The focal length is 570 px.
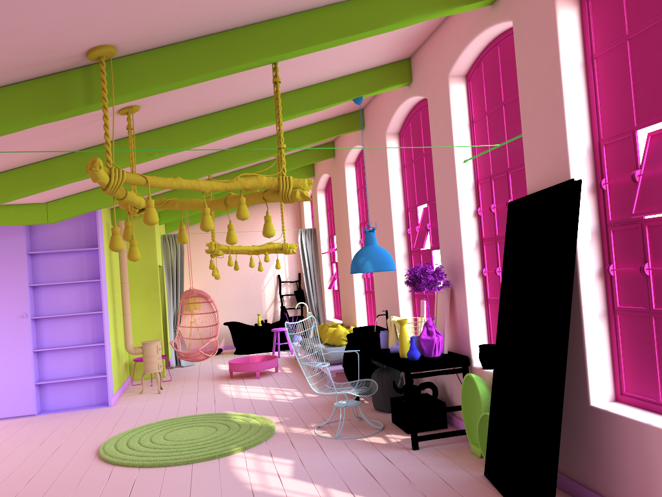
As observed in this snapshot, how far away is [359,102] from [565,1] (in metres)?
2.85

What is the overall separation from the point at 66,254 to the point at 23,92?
5.22 m

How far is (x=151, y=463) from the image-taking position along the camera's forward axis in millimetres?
5498

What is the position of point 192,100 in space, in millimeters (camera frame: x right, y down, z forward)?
(-1324, -1473, 5473)

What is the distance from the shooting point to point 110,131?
18.2 ft

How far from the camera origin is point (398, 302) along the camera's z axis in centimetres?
764

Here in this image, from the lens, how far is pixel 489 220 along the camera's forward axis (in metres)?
5.52

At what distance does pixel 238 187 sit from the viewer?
4198mm

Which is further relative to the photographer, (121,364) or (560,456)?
(121,364)

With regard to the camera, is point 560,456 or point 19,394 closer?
point 560,456

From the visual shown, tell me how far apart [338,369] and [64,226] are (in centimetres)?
462

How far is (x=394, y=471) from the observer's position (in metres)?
4.89

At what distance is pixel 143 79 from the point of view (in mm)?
4016

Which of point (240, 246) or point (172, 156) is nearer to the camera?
point (172, 156)

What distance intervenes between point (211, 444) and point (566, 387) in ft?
11.7

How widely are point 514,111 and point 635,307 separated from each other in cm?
205

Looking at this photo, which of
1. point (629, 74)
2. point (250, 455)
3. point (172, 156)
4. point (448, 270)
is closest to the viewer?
point (629, 74)

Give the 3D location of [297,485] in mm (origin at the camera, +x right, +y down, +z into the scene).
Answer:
(-275, 1902, 4734)

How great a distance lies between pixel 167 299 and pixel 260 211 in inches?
141

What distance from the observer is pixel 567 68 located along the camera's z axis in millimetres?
3958

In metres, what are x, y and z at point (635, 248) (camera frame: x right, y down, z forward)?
(1.95, -0.04, 3.67)

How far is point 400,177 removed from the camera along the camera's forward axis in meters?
7.71

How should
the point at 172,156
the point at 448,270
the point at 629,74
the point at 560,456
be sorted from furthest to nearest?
the point at 172,156
the point at 448,270
the point at 560,456
the point at 629,74
